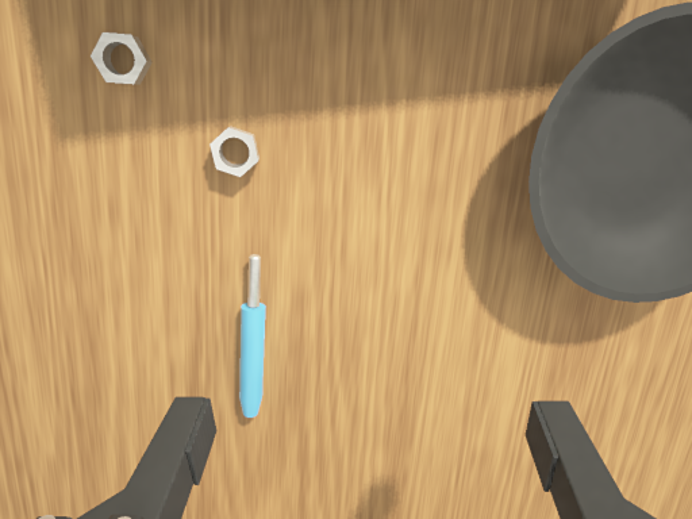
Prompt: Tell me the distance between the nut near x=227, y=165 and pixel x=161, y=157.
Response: 0.022 metres

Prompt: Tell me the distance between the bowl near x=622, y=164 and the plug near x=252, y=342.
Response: 0.136 metres

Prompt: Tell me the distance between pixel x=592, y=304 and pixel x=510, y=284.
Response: 0.034 metres

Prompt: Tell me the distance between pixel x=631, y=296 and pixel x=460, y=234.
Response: 0.057 metres

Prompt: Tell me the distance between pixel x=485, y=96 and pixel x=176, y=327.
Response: 0.127 metres

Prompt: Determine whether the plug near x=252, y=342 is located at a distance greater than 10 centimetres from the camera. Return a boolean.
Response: true

